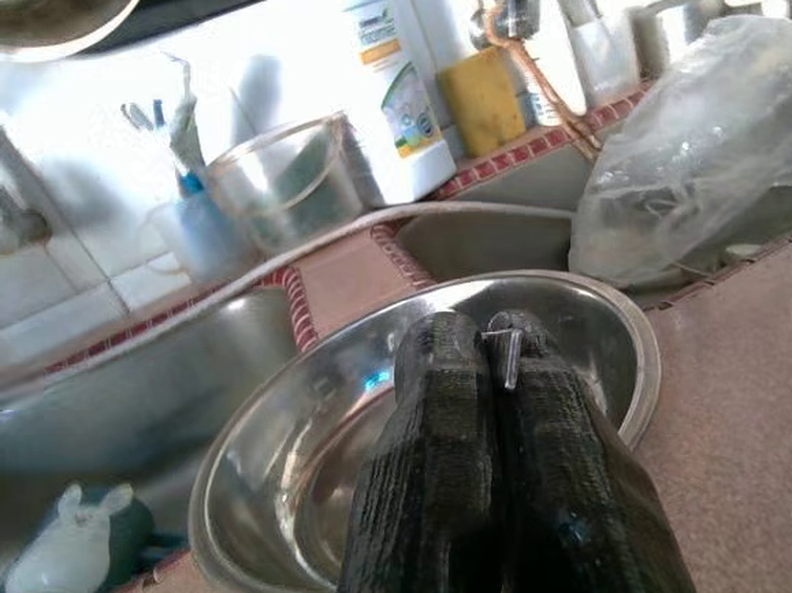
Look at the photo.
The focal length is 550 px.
### Seen from the camera, does the yellow sponge have to move closer or farther to get over to the bowl seen at x=271, y=495?
Closer.

### Is the yellow sponge less than 2 inches in width?
No.

### Determine whether the bowl seen at x=271, y=495 is down or up from the yellow sponge in the image.
Down.

### In the photo, does the bowl seen at x=271, y=495 lie right or left of the yellow sponge?
Left.

